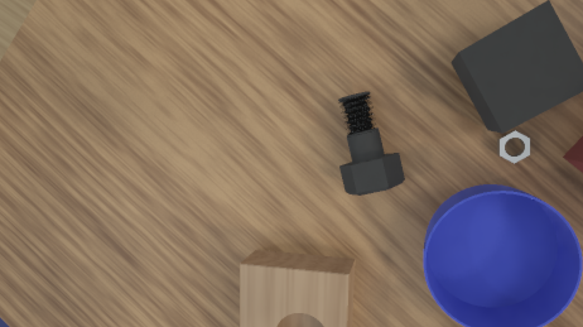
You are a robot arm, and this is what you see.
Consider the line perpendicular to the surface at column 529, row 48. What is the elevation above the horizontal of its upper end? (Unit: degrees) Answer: 90 deg.
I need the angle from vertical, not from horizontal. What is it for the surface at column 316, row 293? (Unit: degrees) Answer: 90 deg.
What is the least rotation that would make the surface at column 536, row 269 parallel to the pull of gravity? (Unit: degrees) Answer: 90 deg.
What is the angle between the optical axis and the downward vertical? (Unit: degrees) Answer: 16 deg.
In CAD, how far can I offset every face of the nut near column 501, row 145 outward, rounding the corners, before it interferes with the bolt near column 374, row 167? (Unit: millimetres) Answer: 44 mm.
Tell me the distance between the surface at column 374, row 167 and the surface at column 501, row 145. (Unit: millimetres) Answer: 60 mm.
